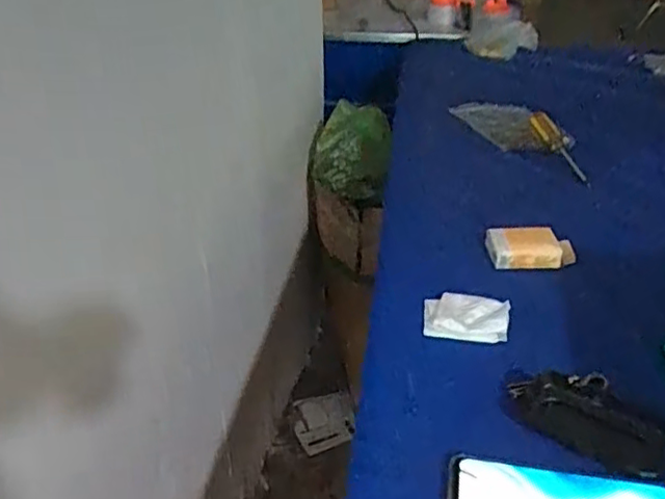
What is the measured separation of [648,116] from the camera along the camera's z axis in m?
1.200

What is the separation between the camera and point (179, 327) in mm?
844

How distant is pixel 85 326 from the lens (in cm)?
71.1

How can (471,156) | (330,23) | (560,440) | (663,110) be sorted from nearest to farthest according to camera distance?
(560,440), (471,156), (663,110), (330,23)

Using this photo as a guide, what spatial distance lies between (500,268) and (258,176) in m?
0.409

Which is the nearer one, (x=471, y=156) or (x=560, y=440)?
(x=560, y=440)

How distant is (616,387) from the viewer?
0.568 m

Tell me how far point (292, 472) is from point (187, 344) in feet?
2.200

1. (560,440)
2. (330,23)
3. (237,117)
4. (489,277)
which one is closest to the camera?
(560,440)

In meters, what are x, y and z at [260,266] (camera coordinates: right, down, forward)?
(-0.113, 0.027, 1.033)

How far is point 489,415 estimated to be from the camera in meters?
0.557

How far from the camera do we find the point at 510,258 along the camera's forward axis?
0.742 meters

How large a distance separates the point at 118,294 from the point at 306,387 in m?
0.995

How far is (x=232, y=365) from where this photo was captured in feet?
3.224

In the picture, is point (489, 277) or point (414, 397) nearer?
point (414, 397)

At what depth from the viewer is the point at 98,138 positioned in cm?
47.1

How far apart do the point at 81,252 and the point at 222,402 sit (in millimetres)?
426

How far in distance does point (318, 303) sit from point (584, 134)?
69.2 centimetres

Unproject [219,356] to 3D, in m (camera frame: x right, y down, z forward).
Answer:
(-0.162, 0.153, 0.947)

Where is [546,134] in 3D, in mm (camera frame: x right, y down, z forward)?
(325, -175, 1003)

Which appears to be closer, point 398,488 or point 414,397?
point 398,488

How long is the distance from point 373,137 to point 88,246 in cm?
79.4

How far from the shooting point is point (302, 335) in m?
1.606
